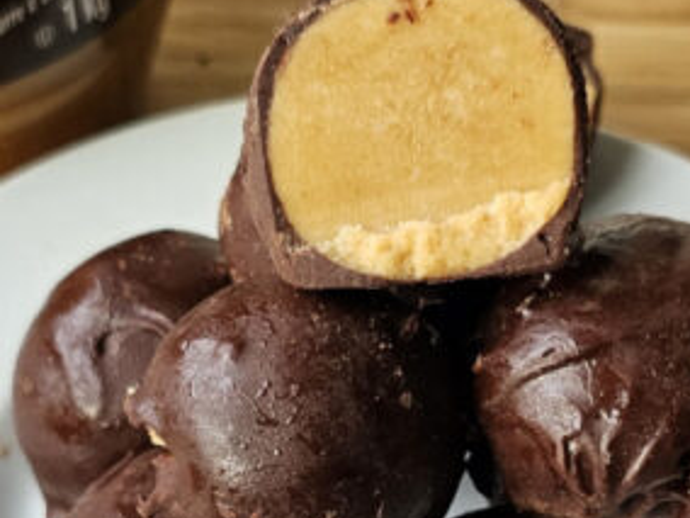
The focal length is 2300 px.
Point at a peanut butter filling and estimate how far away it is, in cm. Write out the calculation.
Location: (423, 130)
Endpoints: (280, 198), (564, 59)
Apparent span = sqrt((564 - 280)^2 + (198 - 59)^2) = 316 px
Actual span ≈ 3.3 cm
Distance = focal length * actual span / apparent span = 2300 * 3.3 / 316 = 24.0 cm
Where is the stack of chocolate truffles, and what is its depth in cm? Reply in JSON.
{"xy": [372, 421], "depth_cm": 24.4}
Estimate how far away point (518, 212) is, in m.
0.245
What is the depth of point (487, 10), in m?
0.240
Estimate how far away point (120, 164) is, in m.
0.336
